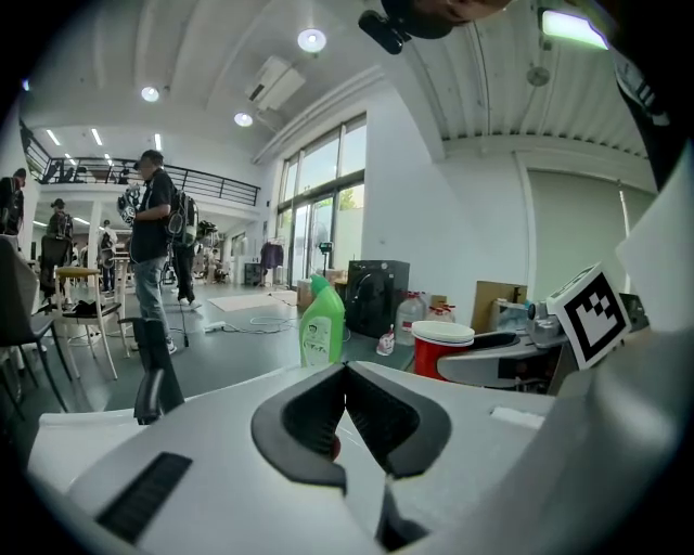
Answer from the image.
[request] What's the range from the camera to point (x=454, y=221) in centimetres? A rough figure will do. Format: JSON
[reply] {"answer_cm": 177}
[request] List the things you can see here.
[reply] Gripper jaws, a green bottle, a red container, a black-and-white square marker, chairs, people, windows, ceiling lights and a railing.
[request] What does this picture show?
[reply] It shows a wide view of a bright indoor workspace seen past black gripper jaws, with a green bottle, a red container and people in the background.
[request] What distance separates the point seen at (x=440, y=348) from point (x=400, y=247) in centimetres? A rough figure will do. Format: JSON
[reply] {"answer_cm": 226}
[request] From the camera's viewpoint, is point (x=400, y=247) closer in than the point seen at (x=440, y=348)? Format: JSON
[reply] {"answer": false}
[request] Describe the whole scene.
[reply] A pair of black gripper jaws is in the foreground, with a green bottle and a red container with a white top beyond it. Behind them is a large, bright room with white walls, tall windows and a grey floor. Several people are on the left, near some chairs, and a railing runs along an upper level.
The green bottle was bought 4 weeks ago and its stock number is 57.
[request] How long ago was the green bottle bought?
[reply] The green bottle was bought 4 weeks ago.
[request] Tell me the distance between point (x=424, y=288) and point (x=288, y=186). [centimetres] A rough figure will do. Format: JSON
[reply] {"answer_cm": 473}
